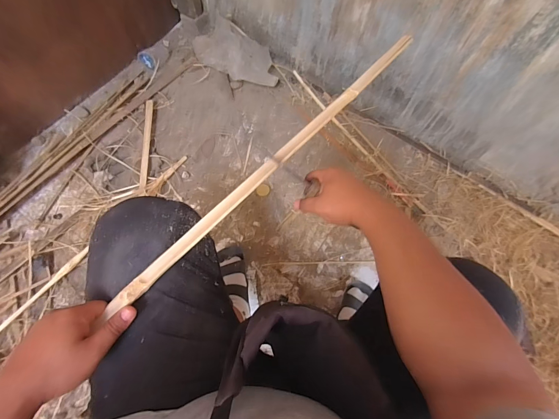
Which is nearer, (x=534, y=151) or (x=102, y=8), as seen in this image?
(x=534, y=151)

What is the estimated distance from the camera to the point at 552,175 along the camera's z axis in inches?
31.11

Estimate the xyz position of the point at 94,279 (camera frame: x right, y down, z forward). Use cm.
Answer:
(-24.3, 9.2, 39.6)

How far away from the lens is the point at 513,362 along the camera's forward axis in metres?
0.272

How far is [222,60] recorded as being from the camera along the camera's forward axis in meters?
1.028

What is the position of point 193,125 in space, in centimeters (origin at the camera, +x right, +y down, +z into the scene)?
(-27.8, -27.2, 96.9)

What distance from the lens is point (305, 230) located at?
2.816 ft

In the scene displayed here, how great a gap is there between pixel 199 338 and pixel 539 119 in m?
0.870

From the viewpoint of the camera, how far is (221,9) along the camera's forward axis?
1.042 metres

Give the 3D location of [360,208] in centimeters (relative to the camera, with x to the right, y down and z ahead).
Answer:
(10.6, -0.1, 39.4)

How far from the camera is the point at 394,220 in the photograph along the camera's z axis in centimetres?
36.5

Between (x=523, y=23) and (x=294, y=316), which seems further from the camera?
(x=523, y=23)

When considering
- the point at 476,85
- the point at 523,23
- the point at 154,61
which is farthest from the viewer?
the point at 154,61

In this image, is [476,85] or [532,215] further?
[532,215]

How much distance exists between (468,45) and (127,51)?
1.021 metres

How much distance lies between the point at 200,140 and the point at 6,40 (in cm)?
52.6

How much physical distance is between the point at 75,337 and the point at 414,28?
0.877m

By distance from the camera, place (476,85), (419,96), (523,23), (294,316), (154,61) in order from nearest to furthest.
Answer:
(294,316), (523,23), (476,85), (419,96), (154,61)

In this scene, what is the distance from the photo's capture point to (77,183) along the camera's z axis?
0.878 meters

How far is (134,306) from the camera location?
0.373 m

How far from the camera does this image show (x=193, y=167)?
2.991 ft

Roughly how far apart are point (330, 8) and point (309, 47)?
15.1 cm

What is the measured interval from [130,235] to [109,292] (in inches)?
2.96
